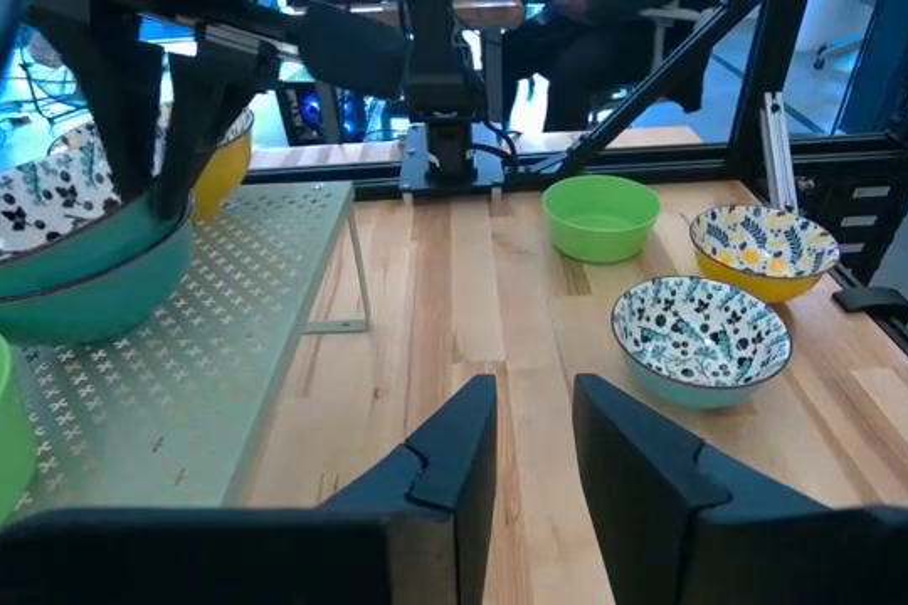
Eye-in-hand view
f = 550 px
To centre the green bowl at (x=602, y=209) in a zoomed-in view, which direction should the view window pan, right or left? right
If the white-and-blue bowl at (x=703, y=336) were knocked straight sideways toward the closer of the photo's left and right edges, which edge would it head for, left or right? right
